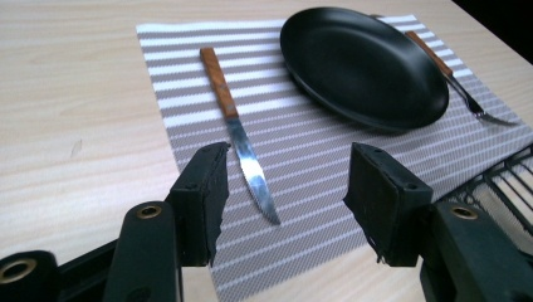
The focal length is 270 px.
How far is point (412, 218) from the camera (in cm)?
7.3
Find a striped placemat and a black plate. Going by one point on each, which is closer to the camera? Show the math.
Striped placemat: at (302, 137), depth ≈ 27.0 cm
Black plate: at (357, 66), depth ≈ 34.4 cm
Depths: 27.0 < 34.4
Answer: striped placemat
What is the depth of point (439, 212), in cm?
6.8
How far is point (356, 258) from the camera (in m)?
0.21
